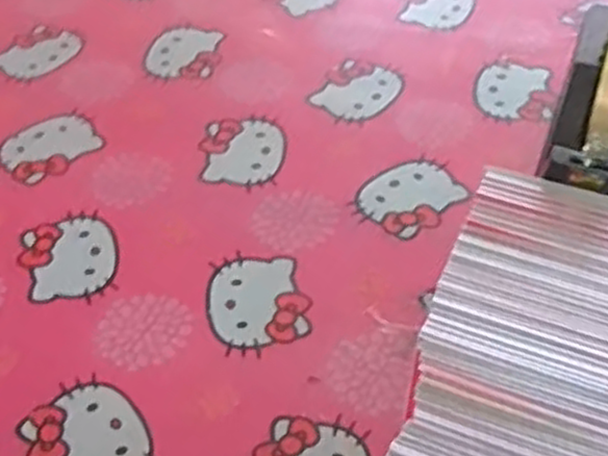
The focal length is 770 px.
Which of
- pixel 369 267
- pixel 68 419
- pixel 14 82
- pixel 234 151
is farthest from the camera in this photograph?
pixel 14 82

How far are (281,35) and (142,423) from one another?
1.393 ft

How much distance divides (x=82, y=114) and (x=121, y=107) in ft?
0.112

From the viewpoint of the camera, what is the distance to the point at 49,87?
749 mm

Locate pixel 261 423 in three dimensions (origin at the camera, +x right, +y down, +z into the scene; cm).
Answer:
(-2.7, 12.9, 50.3)

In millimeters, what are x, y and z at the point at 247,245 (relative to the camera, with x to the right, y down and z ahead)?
(-43, 14, 603)

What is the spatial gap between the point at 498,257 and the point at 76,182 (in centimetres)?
36.7

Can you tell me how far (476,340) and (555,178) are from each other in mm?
139

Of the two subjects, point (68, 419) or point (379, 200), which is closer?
point (68, 419)

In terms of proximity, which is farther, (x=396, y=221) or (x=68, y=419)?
(x=396, y=221)

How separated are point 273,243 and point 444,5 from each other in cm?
34.3

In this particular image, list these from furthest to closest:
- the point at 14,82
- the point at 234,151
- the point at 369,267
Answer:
the point at 14,82, the point at 234,151, the point at 369,267

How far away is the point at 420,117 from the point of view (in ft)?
2.232

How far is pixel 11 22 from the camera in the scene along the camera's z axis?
819 mm

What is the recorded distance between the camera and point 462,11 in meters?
0.776

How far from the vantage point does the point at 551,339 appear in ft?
1.448

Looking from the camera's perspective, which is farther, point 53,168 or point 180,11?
point 180,11

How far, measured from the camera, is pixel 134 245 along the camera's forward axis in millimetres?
615

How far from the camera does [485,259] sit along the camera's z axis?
48.2 cm

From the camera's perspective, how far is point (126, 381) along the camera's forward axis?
535mm

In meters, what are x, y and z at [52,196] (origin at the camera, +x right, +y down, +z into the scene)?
(-0.204, -0.025, 0.653)

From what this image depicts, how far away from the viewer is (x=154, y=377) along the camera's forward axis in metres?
0.536

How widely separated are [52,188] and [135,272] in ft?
0.402
